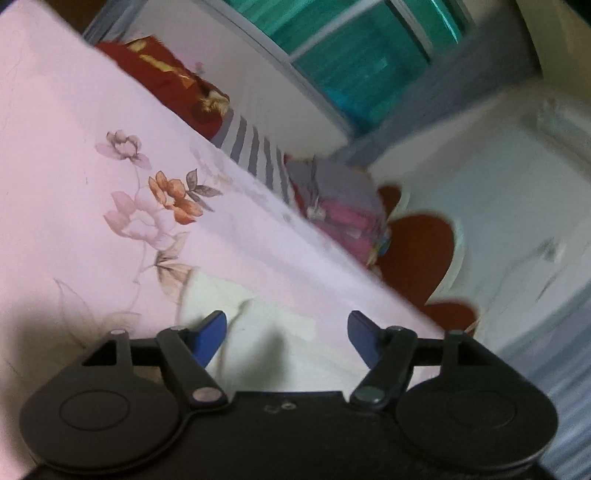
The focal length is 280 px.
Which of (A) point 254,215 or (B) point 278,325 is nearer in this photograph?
(B) point 278,325

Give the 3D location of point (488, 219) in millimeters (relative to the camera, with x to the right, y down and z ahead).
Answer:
(1138, -178, 1275)

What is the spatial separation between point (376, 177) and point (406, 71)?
84.2cm

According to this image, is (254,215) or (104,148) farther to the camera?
(254,215)

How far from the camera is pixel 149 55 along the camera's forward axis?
76.2 cm

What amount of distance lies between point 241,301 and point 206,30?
1623mm

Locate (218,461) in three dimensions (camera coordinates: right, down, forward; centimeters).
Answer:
(-1.3, 3.9, 3.9)

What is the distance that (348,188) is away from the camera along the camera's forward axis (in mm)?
1477

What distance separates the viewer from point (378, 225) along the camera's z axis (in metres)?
1.43

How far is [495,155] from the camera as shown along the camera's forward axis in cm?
138.5

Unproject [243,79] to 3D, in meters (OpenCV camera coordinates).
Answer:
(-0.277, -1.010, 1.372)

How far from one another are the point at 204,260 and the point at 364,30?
182.0cm

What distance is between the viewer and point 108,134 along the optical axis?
18.2 cm

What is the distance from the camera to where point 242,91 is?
55.88 inches

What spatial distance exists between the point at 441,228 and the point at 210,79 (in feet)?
5.23

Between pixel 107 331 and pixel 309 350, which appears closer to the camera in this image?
pixel 107 331

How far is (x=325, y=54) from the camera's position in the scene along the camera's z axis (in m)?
1.37

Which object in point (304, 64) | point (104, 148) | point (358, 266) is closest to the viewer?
point (104, 148)

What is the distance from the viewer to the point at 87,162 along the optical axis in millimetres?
152

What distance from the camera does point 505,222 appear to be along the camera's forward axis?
1.18m

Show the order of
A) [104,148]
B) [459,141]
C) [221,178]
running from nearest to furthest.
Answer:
[104,148], [221,178], [459,141]

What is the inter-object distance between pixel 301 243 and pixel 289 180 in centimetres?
113.3

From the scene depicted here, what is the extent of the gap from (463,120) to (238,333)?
2.24 m
